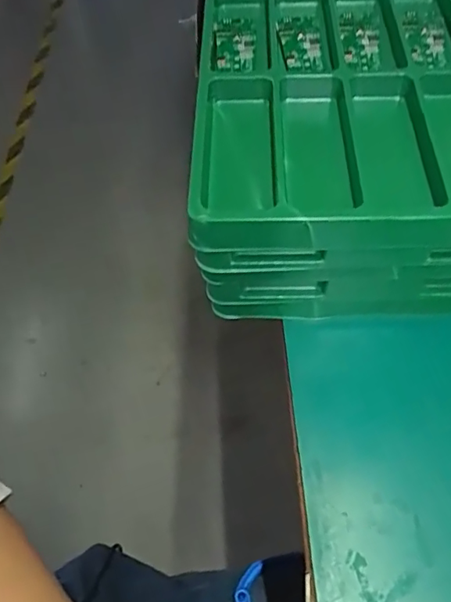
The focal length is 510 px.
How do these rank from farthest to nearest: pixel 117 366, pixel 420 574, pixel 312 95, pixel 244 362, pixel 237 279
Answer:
pixel 117 366
pixel 244 362
pixel 312 95
pixel 237 279
pixel 420 574

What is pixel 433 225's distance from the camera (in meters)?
0.244

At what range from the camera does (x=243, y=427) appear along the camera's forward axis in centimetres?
104.0

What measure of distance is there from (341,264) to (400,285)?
3.9 centimetres

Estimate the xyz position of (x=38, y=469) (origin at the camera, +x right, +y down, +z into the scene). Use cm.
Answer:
(-40.3, 36.5, 111.1)

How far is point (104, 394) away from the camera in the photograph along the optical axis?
1.149 metres

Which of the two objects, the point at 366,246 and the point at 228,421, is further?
the point at 228,421

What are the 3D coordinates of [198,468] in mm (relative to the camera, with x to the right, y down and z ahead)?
(-57, 350, 1048)

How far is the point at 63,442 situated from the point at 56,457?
1.34 inches

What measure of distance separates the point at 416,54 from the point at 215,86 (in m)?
0.133

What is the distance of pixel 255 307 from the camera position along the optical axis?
0.301m

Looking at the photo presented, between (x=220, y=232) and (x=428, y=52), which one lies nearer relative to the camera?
(x=220, y=232)

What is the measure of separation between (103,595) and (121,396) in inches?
31.36

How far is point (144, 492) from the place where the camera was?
3.482 feet

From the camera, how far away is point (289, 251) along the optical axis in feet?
0.857

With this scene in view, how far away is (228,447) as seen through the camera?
1042 mm

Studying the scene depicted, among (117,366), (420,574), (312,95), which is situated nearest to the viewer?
(420,574)

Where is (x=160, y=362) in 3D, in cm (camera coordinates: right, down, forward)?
(-14.4, 13.7, 113.9)

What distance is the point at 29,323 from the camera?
1228mm

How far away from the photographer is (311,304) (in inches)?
11.75

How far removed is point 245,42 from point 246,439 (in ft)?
2.690

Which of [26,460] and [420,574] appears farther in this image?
[26,460]

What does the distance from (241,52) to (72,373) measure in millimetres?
955
